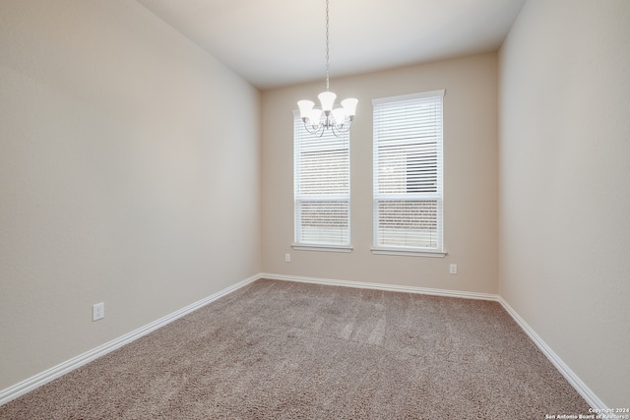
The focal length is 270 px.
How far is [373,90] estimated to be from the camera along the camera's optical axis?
3576 mm

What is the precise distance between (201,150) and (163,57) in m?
0.93

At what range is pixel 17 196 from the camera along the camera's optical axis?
161 centimetres

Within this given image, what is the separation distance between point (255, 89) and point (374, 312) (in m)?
3.52

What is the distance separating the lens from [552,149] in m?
1.91

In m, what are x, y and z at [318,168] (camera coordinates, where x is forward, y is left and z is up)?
(3.90, -0.05, 0.61)

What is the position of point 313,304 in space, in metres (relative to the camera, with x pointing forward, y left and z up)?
(3.08, 0.02, -1.09)

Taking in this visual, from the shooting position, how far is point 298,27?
2666 millimetres

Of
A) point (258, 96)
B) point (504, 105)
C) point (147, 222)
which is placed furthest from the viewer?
point (258, 96)

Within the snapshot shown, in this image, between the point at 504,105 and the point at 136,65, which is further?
the point at 504,105

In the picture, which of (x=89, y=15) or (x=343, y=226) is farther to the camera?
(x=343, y=226)

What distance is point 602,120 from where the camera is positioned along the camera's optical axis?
1422 millimetres

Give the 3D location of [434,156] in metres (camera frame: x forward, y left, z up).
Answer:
(3.35, -1.51, 0.67)

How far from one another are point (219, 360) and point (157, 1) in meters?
3.02

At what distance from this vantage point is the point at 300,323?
8.55 feet

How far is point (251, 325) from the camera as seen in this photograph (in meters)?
2.56

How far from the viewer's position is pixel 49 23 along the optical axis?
1.76 m

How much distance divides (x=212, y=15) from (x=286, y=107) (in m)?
1.63

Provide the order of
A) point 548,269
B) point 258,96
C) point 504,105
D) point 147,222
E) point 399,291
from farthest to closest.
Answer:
point 258,96, point 399,291, point 504,105, point 147,222, point 548,269

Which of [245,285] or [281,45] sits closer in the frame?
[281,45]

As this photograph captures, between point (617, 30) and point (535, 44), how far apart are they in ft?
3.34

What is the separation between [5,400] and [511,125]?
4.39m

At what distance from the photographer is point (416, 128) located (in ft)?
11.2
